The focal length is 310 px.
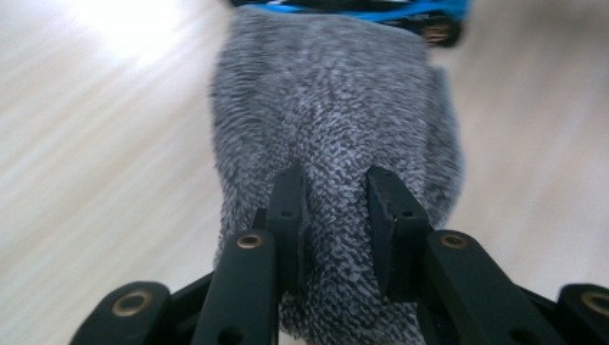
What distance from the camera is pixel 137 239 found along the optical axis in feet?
0.50

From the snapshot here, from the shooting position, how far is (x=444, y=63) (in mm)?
195

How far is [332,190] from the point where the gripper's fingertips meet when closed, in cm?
2.4

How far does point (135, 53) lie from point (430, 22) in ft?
0.60

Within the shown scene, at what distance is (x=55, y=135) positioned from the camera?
0.17m

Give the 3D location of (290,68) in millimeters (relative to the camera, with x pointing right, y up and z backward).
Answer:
(-6, 42, -124)

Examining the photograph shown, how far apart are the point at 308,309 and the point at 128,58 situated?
0.19 meters

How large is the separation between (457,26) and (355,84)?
126 mm

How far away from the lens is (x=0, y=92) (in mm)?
183

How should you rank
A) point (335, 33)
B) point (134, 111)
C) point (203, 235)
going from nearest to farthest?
point (335, 33)
point (203, 235)
point (134, 111)

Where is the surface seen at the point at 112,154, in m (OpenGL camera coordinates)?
(-0.105, 0.010, -0.169)

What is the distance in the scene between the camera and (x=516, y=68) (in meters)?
0.20

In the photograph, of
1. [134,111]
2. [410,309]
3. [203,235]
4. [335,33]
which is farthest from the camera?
[134,111]

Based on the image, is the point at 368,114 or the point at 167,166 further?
the point at 167,166

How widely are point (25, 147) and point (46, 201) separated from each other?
0.04 meters

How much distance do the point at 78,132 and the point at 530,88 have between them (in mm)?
267

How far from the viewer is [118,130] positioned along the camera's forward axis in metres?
0.17

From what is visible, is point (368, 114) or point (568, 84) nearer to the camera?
point (368, 114)

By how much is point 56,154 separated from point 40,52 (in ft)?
0.25

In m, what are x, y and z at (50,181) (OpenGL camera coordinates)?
(-0.133, -0.005, -0.162)

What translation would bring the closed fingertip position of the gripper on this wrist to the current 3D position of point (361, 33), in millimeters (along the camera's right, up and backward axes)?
(14, 65, -15)

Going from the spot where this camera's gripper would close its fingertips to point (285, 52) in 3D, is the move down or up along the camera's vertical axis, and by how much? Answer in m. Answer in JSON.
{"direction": "up", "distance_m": 0.058}

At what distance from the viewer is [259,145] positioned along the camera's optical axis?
4.27 inches

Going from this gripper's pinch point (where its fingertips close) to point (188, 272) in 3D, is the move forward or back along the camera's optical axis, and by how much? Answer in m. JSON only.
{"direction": "forward", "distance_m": 0.032}

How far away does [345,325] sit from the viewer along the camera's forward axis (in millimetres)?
81

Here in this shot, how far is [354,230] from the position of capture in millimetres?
86

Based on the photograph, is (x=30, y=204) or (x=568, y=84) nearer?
(x=30, y=204)
